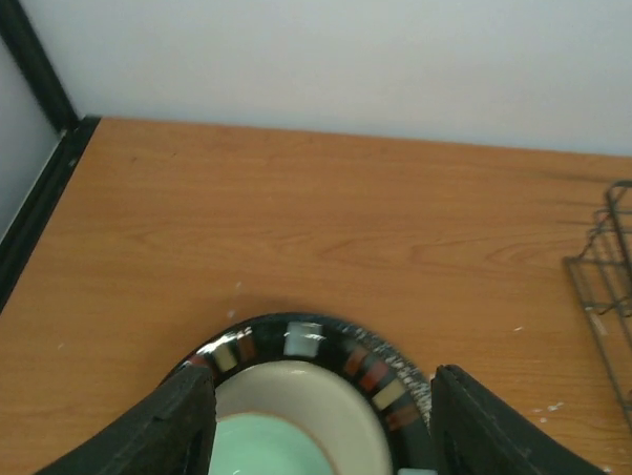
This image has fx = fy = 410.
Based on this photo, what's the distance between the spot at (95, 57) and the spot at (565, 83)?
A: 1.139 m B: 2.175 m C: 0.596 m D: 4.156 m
C
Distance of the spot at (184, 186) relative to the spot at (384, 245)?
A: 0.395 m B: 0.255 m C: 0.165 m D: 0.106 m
B
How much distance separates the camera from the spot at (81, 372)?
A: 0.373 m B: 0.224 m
A
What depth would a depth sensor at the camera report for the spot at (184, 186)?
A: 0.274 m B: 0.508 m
B
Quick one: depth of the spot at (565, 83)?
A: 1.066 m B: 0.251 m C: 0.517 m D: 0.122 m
C
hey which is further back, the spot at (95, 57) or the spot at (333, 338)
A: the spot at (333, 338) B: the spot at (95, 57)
B
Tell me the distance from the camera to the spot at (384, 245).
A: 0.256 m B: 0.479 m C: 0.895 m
B
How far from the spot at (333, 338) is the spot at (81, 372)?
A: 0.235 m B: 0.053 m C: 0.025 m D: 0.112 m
A
